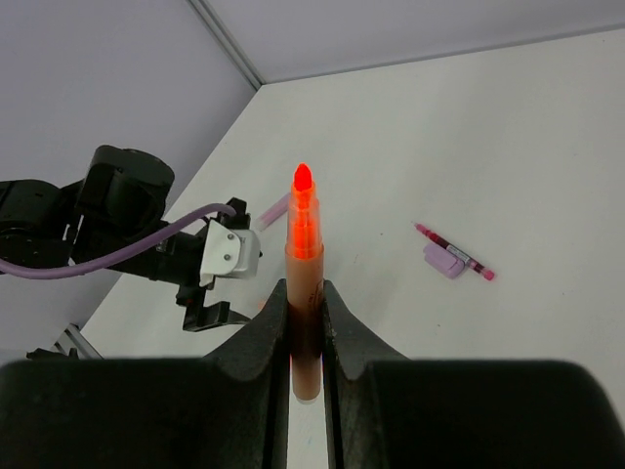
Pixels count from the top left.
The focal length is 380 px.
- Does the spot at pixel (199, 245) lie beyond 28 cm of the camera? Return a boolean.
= true
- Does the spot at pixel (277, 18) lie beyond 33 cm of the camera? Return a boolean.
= true
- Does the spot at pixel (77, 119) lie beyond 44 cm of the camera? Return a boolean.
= true
